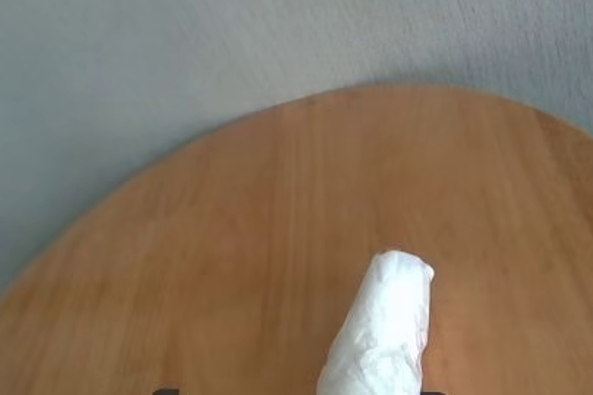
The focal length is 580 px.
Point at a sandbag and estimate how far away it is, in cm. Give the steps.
Position in the image: (379, 385)
Endpoints: (318, 384), (420, 388)
Apparent span = √((420 - 318)² + (388 - 384)²) = 102 px
True span ≈ 4.6 cm
Distance = focal length × true span / apparent span = 580 × 4.6 / 102 = 26.2 cm
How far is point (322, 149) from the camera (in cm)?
47.0
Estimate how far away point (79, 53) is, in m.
0.579
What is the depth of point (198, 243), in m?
0.471
